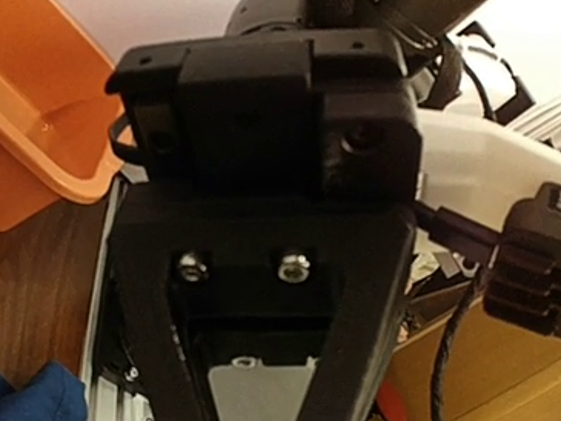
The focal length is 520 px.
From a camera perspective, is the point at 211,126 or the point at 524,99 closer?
the point at 211,126

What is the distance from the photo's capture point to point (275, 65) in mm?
99

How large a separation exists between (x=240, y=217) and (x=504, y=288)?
6.6cm

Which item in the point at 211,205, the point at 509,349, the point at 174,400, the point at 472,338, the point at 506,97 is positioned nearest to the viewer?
the point at 174,400

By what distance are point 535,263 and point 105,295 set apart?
0.441 metres

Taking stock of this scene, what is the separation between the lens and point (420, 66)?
193 millimetres

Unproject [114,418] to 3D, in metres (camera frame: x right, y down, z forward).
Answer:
(-0.139, 0.170, 0.389)

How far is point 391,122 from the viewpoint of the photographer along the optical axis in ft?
0.315

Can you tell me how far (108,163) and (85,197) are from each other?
65 mm

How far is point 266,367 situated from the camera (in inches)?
4.47

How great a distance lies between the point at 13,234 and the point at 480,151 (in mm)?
411

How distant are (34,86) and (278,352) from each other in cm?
53.9

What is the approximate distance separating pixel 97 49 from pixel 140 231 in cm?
50.6

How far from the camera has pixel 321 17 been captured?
0.543ft

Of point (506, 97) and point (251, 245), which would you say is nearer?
point (251, 245)

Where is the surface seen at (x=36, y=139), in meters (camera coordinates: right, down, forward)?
(-0.268, -0.083, 0.525)

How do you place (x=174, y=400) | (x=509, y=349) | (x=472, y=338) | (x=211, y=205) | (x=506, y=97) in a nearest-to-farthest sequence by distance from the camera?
1. (x=174, y=400)
2. (x=211, y=205)
3. (x=506, y=97)
4. (x=509, y=349)
5. (x=472, y=338)

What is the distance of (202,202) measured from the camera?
4.40 inches

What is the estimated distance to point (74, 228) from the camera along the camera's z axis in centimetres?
50.8

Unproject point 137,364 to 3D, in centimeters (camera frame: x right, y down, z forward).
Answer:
(-2.8, 3.0, 9.5)

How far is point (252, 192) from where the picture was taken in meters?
0.114

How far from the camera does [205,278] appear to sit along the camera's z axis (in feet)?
0.354

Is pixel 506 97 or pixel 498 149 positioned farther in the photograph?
pixel 506 97
